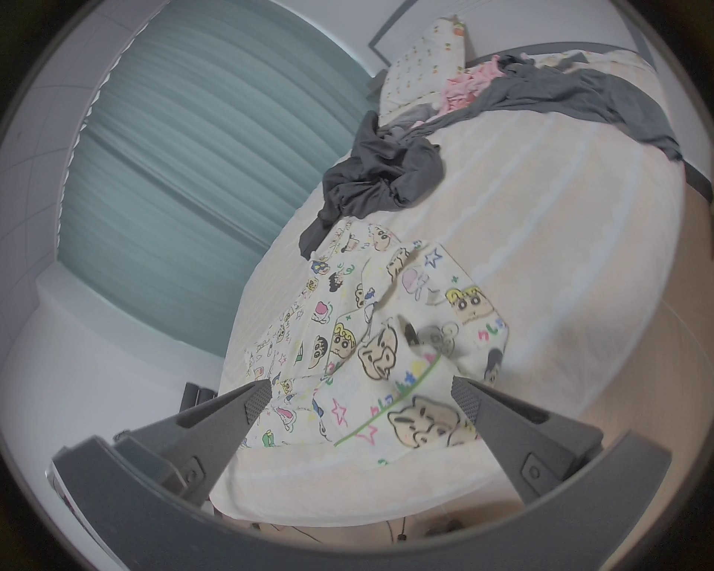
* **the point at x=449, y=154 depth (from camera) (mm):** 302
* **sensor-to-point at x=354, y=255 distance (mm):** 325
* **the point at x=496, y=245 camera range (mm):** 170
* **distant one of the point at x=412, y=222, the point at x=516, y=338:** point at x=412, y=222
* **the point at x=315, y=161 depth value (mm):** 1360
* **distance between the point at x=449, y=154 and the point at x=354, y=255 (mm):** 269
